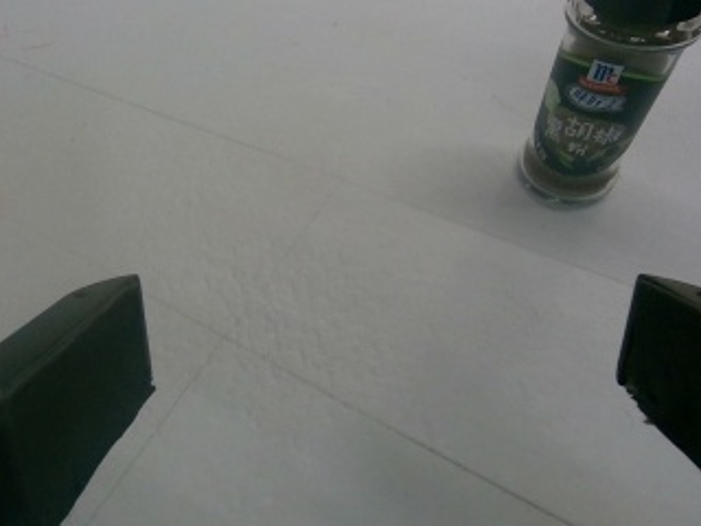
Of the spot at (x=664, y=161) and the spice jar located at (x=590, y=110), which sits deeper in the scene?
spot at (x=664, y=161)
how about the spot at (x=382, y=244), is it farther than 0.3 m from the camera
No.
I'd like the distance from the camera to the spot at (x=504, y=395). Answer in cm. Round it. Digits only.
17
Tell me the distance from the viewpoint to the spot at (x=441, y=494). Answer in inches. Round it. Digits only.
6
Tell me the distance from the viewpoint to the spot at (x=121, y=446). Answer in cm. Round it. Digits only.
17
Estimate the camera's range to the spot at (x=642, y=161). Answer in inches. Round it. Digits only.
9
